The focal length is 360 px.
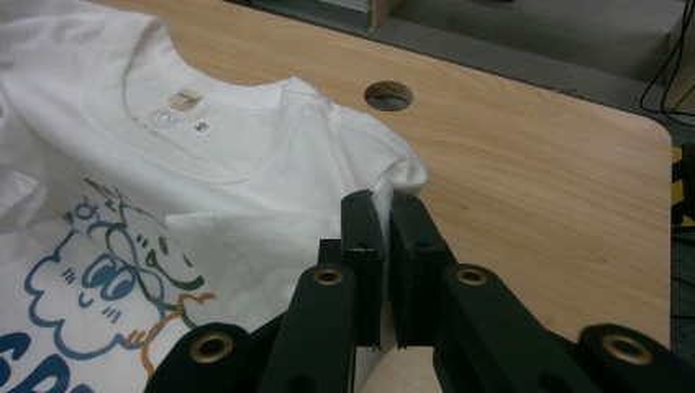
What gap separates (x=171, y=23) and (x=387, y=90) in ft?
1.001

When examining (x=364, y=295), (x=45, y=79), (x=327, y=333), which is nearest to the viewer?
(x=327, y=333)

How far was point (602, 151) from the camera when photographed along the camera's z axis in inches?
12.17

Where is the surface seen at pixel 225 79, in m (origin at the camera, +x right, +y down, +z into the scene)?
(-0.130, -0.125, 0.381)

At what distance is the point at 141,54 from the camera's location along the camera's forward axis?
196mm

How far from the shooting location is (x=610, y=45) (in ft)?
4.766

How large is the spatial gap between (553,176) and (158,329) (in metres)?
0.315

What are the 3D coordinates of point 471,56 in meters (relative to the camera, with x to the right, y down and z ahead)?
(0.500, -0.562, 1.426)

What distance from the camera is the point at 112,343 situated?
0.219 metres

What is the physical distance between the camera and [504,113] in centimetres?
34.1

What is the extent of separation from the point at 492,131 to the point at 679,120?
1.299m

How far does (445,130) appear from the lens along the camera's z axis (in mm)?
328

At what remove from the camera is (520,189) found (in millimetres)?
286

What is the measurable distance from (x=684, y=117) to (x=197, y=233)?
5.259 ft

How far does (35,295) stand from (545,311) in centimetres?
33.7

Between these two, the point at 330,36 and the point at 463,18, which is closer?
the point at 330,36

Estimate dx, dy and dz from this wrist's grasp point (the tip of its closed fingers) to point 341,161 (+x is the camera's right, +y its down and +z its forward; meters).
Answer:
(-0.011, -0.019, 0.012)

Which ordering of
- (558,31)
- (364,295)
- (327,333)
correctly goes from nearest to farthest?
(327,333), (364,295), (558,31)

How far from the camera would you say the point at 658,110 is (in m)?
1.202

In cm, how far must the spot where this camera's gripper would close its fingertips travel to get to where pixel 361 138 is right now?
3.4

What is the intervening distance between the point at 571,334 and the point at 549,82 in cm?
135.7

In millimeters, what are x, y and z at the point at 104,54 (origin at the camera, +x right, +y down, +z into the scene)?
(-129, -75, 188)

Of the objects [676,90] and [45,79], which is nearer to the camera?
[45,79]

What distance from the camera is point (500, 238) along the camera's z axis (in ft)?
0.850

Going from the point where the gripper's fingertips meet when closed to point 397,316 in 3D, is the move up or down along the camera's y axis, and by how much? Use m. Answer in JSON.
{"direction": "down", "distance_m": 0.021}

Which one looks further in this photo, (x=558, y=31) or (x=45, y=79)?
(x=558, y=31)

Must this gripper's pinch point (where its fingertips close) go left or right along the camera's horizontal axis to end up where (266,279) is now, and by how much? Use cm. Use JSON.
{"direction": "left", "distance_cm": 3.7}
